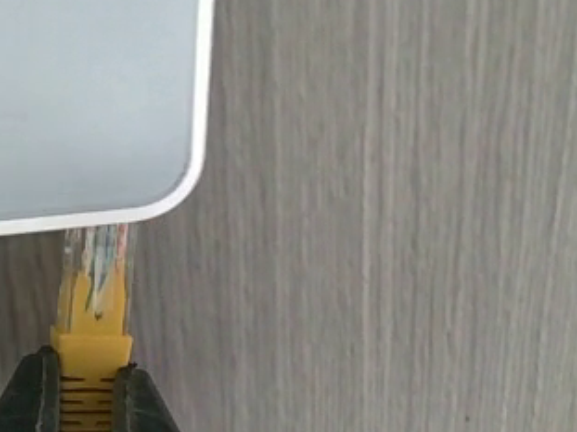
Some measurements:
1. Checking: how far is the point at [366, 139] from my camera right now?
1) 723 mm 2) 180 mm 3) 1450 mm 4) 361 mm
2) 180 mm
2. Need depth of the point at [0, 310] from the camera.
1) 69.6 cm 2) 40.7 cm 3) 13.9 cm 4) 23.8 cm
3) 13.9 cm
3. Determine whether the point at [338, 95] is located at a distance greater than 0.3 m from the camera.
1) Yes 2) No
2) No
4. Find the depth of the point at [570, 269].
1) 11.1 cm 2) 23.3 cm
2) 23.3 cm
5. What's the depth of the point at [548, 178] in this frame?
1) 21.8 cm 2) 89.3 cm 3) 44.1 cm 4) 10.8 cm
1) 21.8 cm
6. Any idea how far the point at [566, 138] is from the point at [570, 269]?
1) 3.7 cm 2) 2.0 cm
1) 3.7 cm
